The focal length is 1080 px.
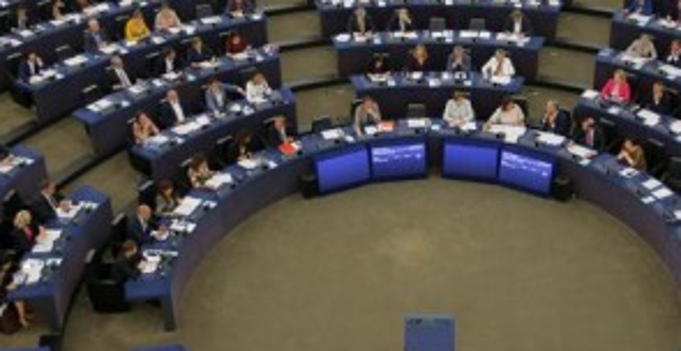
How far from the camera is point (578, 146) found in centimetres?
1956

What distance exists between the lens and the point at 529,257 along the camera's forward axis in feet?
59.4

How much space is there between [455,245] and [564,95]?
17.9 ft

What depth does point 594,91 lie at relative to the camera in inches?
823

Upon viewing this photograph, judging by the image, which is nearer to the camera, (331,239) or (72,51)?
(331,239)

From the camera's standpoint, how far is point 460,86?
836 inches

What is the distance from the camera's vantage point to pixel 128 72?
22.0 m

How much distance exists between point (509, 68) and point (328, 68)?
13.7ft

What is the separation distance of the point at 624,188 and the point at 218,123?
24.6ft

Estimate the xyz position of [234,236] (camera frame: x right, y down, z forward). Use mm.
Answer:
(-1828, 1073, 19005)

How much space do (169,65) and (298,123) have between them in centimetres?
277

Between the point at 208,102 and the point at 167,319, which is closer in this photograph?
the point at 167,319

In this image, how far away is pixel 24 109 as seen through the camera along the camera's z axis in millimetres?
21713

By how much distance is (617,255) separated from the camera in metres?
18.0

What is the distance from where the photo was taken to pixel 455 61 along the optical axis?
70.8ft

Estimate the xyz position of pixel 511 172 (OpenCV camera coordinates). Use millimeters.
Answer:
(3172, -67, 19830)

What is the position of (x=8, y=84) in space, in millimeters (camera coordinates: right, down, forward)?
(-6526, -1780, 22192)

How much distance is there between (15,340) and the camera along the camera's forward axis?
16.2 metres

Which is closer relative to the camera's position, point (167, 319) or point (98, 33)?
point (167, 319)

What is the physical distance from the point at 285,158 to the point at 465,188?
340 cm

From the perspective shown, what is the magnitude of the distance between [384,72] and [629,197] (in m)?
6.02
